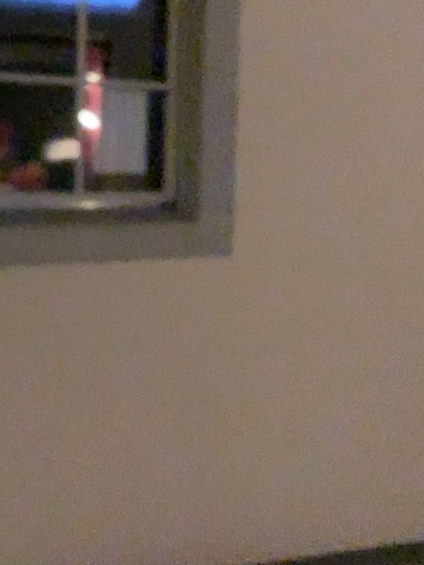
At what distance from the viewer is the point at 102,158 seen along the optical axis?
3791 mm

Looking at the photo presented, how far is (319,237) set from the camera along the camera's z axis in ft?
13.9

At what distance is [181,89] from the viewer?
3919mm

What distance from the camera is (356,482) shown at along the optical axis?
450 cm

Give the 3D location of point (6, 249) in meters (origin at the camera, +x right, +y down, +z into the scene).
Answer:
(-0.63, -0.10, 3.48)

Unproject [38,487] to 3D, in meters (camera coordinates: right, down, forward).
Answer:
(-0.55, 0.65, 3.66)

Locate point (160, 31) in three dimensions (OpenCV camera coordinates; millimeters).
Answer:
(-177, -860, 3886)

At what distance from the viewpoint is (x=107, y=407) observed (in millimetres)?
3774

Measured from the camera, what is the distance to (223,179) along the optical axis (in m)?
3.93

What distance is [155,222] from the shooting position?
3.82m

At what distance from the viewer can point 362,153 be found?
4.31 metres

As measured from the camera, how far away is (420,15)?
173 inches
